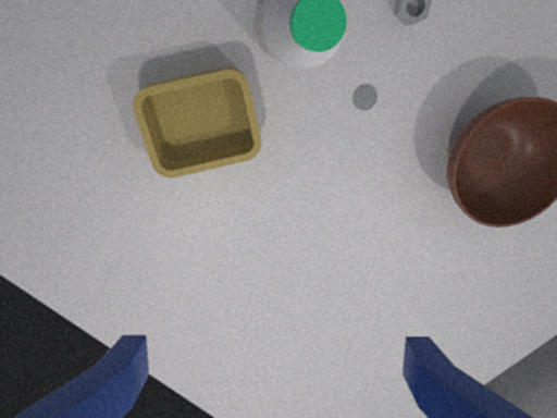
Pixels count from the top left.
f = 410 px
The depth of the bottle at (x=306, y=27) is 22.4 cm.
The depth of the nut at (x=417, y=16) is 34.4 cm.
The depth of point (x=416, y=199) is 42.7 cm.
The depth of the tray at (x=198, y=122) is 36.4 cm.
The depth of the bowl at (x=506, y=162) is 41.9 cm.
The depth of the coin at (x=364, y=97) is 37.6 cm.
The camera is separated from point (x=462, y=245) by 45.7 cm.
